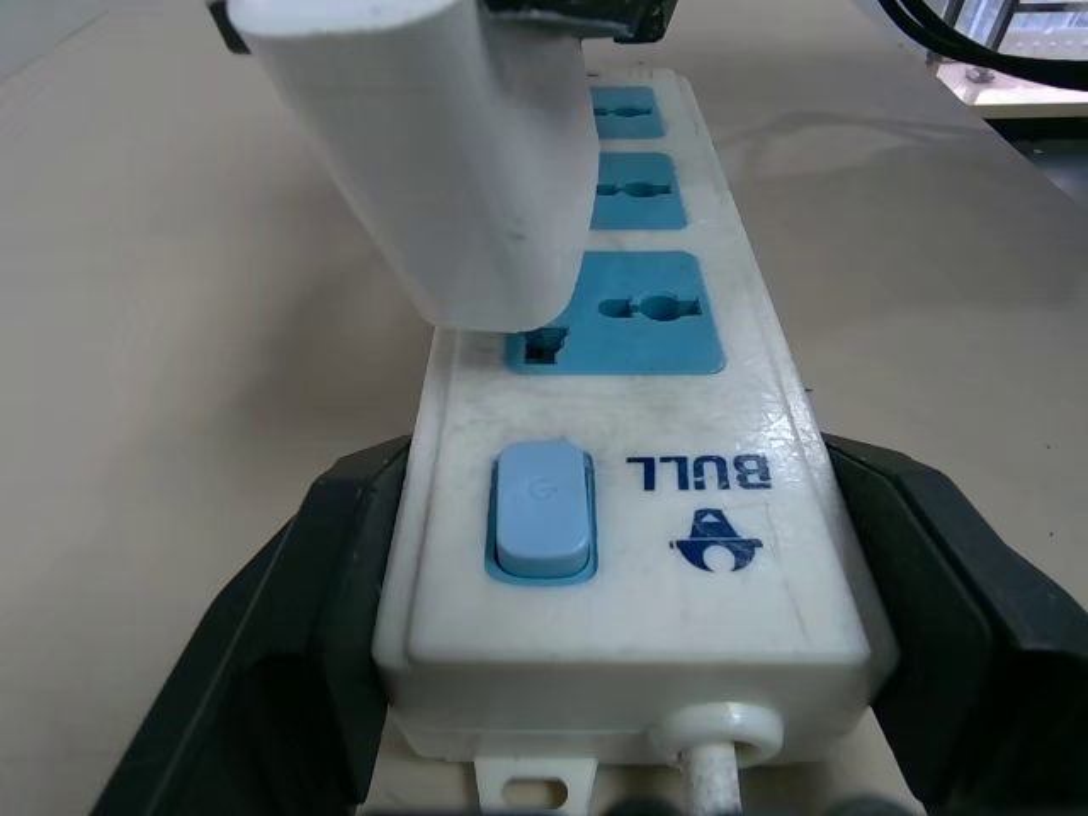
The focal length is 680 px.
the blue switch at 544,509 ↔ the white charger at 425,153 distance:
4 cm
